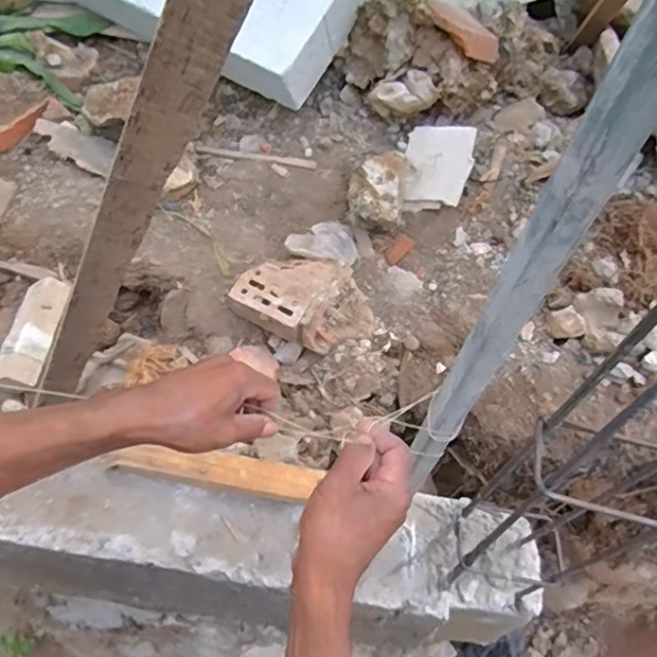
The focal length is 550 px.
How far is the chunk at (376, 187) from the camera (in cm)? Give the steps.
Edge pixels: (386, 152), (385, 231)
Physical size ≈ 13.2 cm
Size in pixels = sqrt((386 - 385)^2 + (231 - 152)^2) = 79 px
Depth = focal length * physical size / size in pixels = 550 * 13.2 / 79 = 91.9 cm
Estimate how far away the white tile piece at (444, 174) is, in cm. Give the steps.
Edge pixels: (437, 126), (437, 208)
Physical size ≈ 14.0 cm
Size in pixels = 208 - 126 = 82 px
Depth = focal length * physical size / size in pixels = 550 * 14.0 / 82 = 93.9 cm
